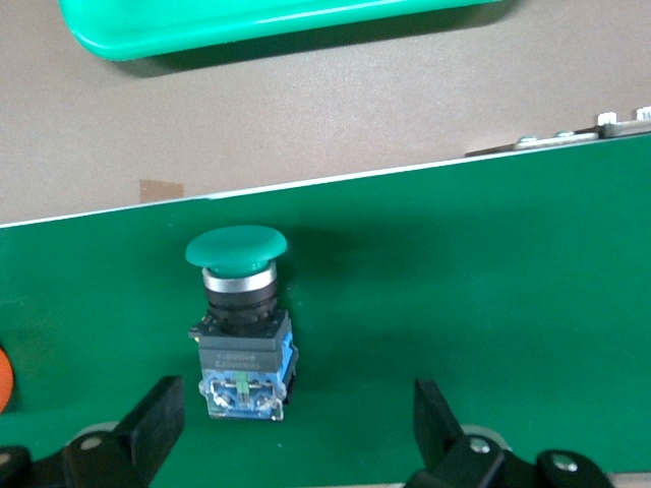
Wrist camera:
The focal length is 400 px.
the on-screen vertical direction for getting the green tray at 116,29 to the green button is down
The photo shows the green button, relative to the green tray at 116,29, on the right.
